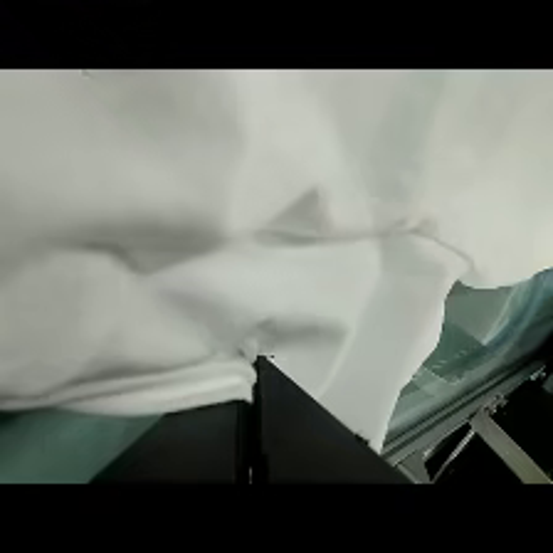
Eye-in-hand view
Please tell me the depth of the point at (438,420) as seen from the camera. In m, please.
Answer:
0.451 m
From the camera's point of view, which is nearer: the point at (55,87) or the point at (472,418)?
Answer:
The point at (55,87)
Find the depth of the point at (534,374). In m, please.
Answer:
0.578 m
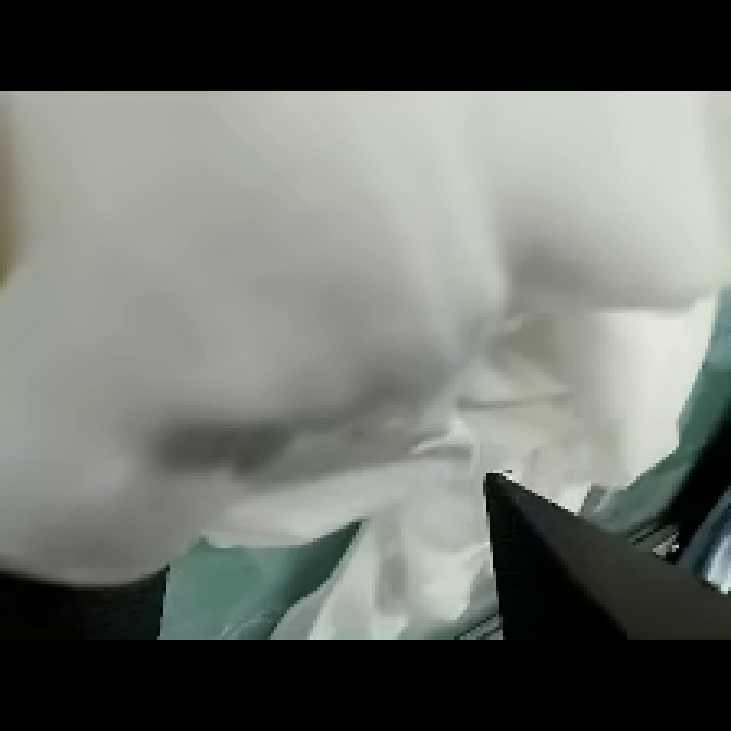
Please tell me the depth of the point at (412,184) as seen from the camera. In m, please.
Answer:
0.189 m
From the camera's point of view, which is nearer: the point at (109,112) or the point at (239,605)?
Answer:
The point at (109,112)
Find the depth of the point at (122,233). In m, please.
Answer:
0.140 m
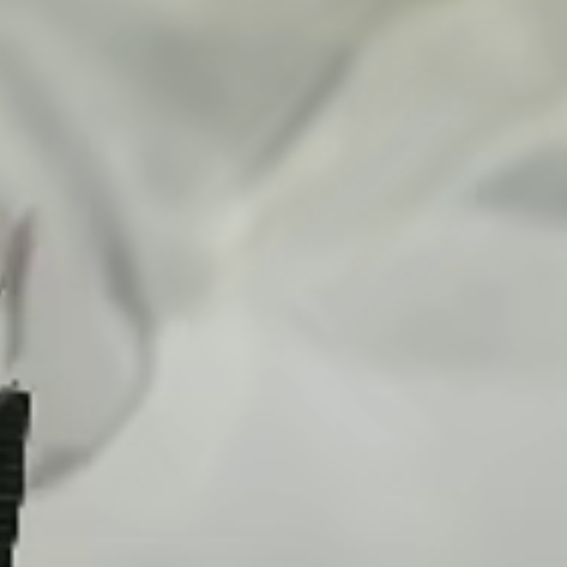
Please tell me the depth of the point at (521,322) as seen from the camera. In m, please.
Answer:
0.378 m
From the camera's point of view, which is nearer: the point at (557,437) or the point at (27,286)?
Answer:
The point at (27,286)
Find the depth of the point at (165,81). In m, please.
Answer:
0.322 m
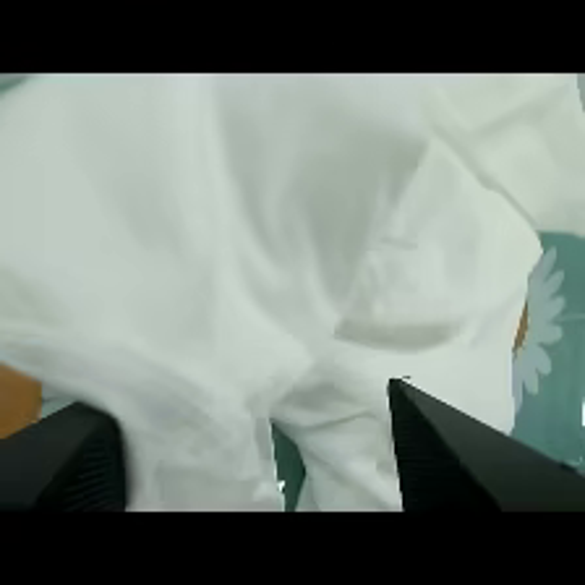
Please tell me the depth of the point at (552,395) as seen from the camera. In m, please.
Answer:
0.449 m
From the camera's point of view, which is nearer: the point at (481,129) or the point at (568,421)?
Answer:
The point at (481,129)
Find the depth of the point at (223,90). In m, please.
Answer:
0.266 m
